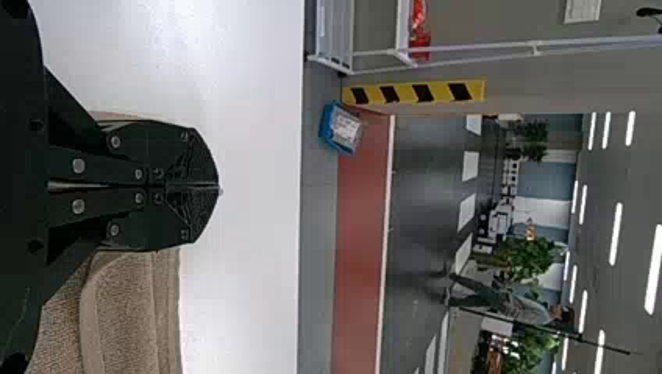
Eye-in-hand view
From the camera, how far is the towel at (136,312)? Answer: 0.7 ft.
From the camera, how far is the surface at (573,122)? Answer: 37.9 ft.
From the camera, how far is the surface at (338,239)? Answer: 7.2 ft.
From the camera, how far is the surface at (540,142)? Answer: 39.8 ft.
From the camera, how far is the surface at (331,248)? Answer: 7.0 ft.
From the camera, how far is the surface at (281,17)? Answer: 1.1 ft.
